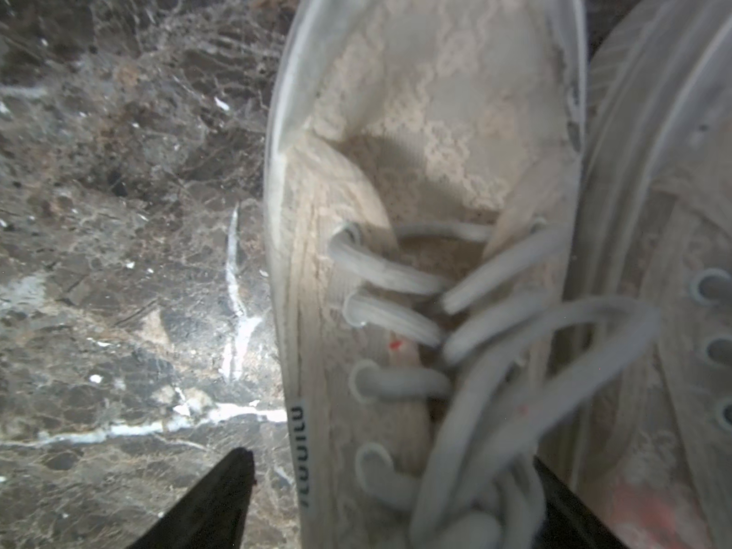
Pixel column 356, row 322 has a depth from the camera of 0.072 meters.
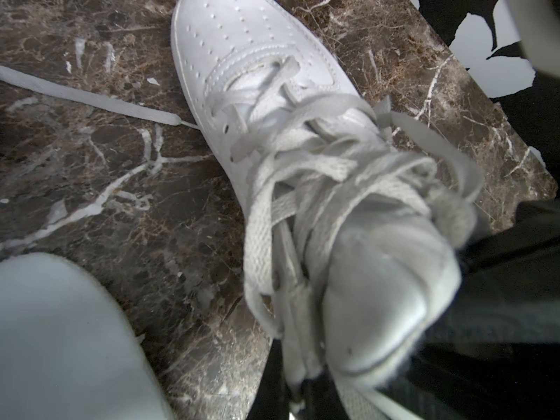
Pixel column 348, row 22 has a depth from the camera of 0.264 meters.
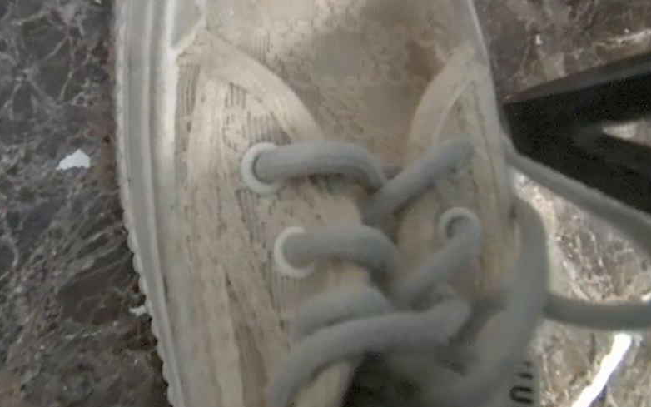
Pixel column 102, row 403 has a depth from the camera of 0.135 meters.
